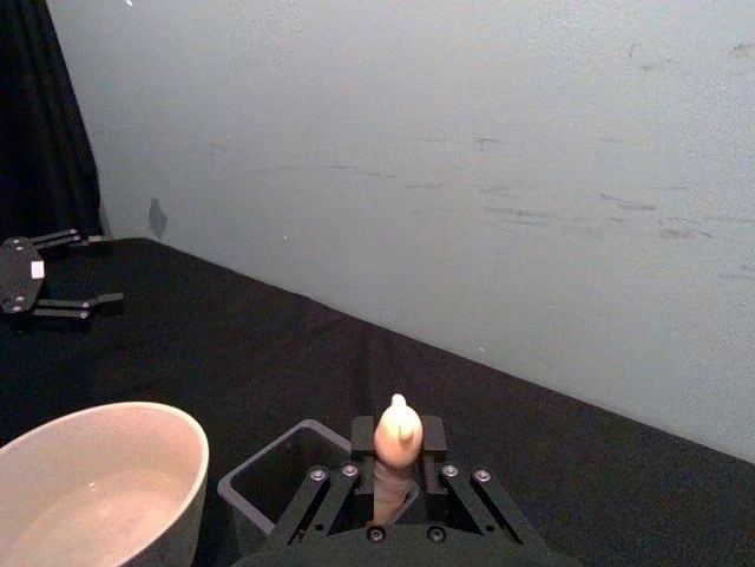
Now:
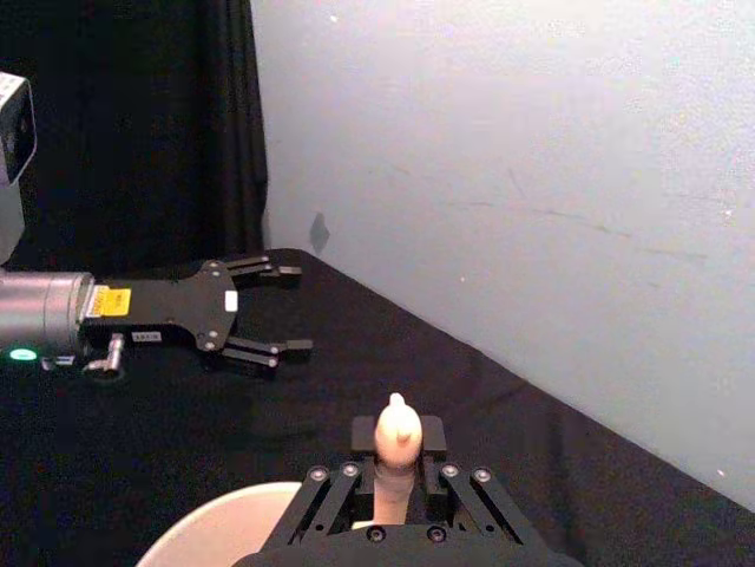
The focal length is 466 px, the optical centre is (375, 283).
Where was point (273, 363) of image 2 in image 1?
[84, 315]
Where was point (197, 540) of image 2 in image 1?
[15, 457]
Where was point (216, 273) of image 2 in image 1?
[20, 248]
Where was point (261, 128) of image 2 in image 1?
[80, 118]
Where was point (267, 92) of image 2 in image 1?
[80, 80]
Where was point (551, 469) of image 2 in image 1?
[356, 372]
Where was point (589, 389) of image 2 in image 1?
[391, 309]
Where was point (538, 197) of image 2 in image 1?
[328, 155]
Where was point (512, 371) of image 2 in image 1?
[336, 310]
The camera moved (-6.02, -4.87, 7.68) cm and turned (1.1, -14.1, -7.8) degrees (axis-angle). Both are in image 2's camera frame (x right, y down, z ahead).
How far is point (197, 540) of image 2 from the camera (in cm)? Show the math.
In image 1: (15, 457)
Lens distortion: small
Corrected for the turn = (15, 457) rotated by (-1.1, 14.1, 7.8) degrees = (153, 405)
Parallax in y = 405 − 540 = -135 px
Pixels from centre = 405 − 283 = 122 px
Depth = (focal length × move down − pixels from centre × move ahead) ÷ parallax = (466 × (-4.87) − 122 × 7.68) ÷ (-135) = (-2269.42 − 936.96) ÷ (-135) = -3206.38 ÷ (-135) = 23.8 cm
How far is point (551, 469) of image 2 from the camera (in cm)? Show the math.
In image 1: (356, 372)
Lens distortion: small
Corrected for the turn = (356, 372) rotated by (-1.1, 14.1, 7.8) degrees = (459, 387)
Parallax in x = 459 − 551 = -92 px
Pixels from centre = 459 − 375 = 84 px
Depth = (focal length × move right − pixels from centre × move ahead) ÷ parallax = (466 × (-6.02) − 84 × 7.68) ÷ (-92) = (-2805.32 − 645.12) ÷ (-92) = -3450.44 ÷ (-92) = 37.5 cm
